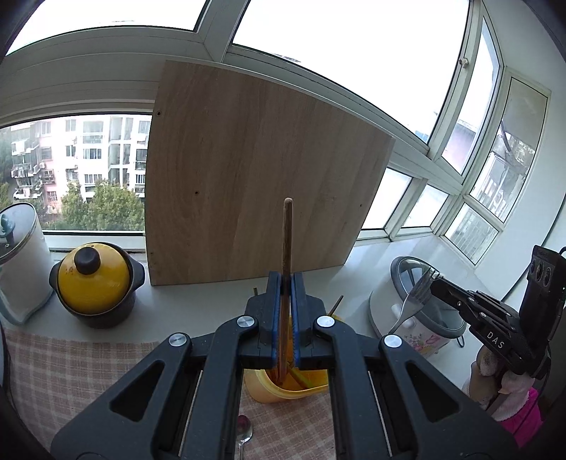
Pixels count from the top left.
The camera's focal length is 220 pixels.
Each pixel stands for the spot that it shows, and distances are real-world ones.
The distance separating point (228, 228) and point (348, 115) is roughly 33.1 centimeters.
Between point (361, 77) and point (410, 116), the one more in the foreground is point (361, 77).
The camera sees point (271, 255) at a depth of 49.5 centimeters.
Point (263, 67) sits 33.2 centimeters from the camera.
